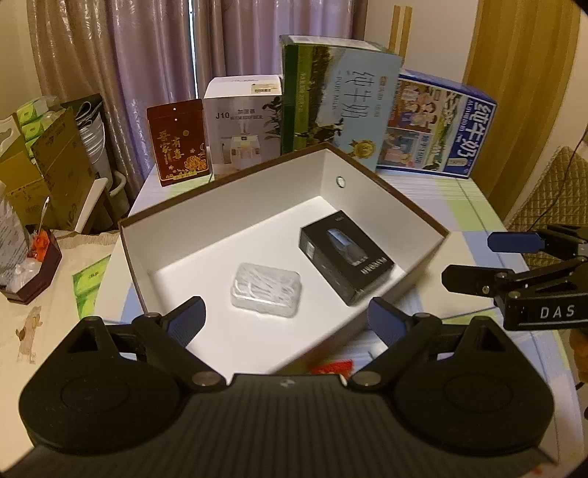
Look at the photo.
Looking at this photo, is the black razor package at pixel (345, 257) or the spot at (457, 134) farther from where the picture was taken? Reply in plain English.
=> Of the black razor package at pixel (345, 257) and the spot at (457, 134), the one farther from the camera is the spot at (457, 134).
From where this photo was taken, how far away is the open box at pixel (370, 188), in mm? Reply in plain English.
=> Looking through the camera, the open box at pixel (370, 188) is about 393 millimeters away.
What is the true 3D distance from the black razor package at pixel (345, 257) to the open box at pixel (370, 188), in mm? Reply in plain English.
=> As the crow flies, the black razor package at pixel (345, 257) to the open box at pixel (370, 188) is 115 millimeters.
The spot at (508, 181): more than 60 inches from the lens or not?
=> Nope.
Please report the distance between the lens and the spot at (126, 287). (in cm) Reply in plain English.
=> From the viewpoint of this photo, the spot at (126, 287) is 36.3 centimeters away.
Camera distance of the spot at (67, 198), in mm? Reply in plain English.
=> In this image, the depth of the spot at (67, 198) is roughly 825 millimeters.
